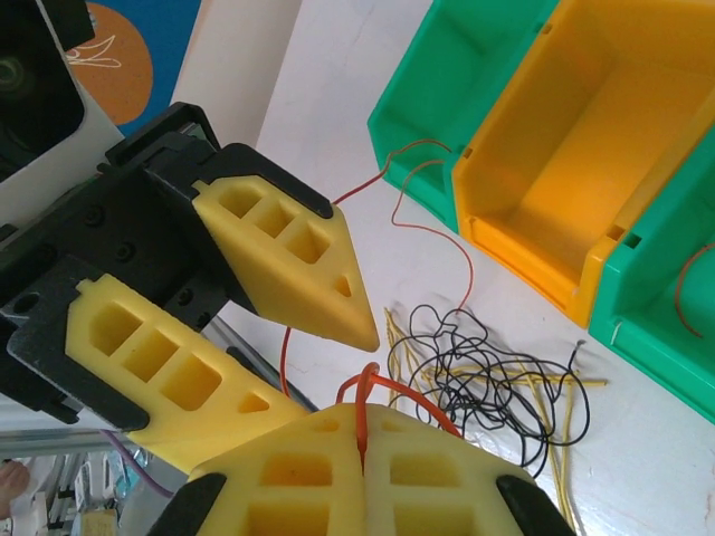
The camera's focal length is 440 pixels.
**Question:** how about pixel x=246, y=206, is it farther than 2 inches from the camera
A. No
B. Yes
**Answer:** B.

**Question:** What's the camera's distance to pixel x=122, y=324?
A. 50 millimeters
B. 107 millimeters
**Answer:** B.

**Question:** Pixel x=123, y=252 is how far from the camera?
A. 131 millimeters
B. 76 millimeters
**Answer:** A.

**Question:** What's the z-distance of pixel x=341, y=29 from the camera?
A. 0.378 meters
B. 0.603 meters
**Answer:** B.

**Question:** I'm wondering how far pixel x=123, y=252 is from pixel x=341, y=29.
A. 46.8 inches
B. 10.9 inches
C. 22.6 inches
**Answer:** C.

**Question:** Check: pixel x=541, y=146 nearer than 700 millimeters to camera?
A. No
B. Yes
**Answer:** B.

